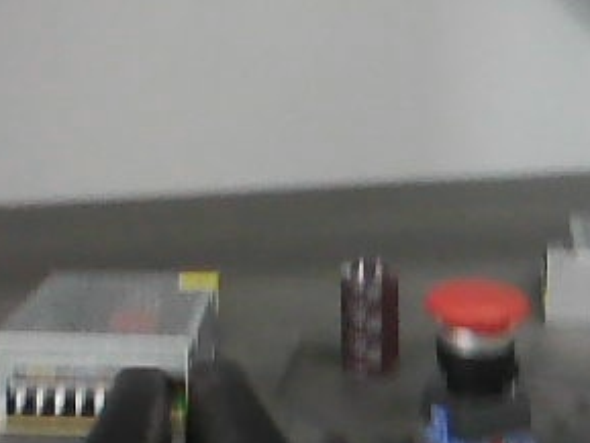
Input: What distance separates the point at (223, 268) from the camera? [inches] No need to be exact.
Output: Roughly 29 inches from the viewpoint.
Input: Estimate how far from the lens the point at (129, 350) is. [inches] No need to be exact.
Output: Close to 18 inches.
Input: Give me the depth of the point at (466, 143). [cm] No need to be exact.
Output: Roughly 104 centimetres.
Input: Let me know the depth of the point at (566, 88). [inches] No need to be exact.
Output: Estimated at 41 inches.
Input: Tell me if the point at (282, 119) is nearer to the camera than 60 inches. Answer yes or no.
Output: Yes.
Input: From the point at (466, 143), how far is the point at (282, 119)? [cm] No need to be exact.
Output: ~19 centimetres
